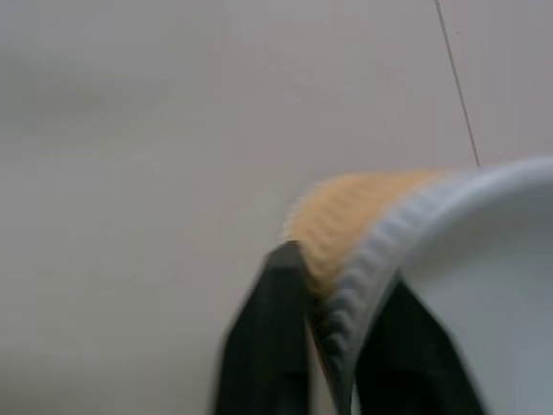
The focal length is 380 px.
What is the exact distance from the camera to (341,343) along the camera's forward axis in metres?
0.066

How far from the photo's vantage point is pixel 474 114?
217 mm

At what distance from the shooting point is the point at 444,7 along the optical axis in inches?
8.24

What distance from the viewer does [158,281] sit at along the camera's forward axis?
5.41 inches

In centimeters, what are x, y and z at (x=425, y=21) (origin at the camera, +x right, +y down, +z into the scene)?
(8.1, -10.0, 20.4)

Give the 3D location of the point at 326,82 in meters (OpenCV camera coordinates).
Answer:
(0.024, -0.058, 0.176)

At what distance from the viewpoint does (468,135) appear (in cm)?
21.5

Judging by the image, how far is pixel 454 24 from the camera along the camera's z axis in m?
0.213

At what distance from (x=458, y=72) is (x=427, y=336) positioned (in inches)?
7.72

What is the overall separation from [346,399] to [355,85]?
15.2 cm

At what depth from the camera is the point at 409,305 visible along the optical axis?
65 millimetres

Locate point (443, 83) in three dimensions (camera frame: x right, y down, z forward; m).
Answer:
(0.092, -0.068, 0.208)

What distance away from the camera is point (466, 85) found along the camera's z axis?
0.215m

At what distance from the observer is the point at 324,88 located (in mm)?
175
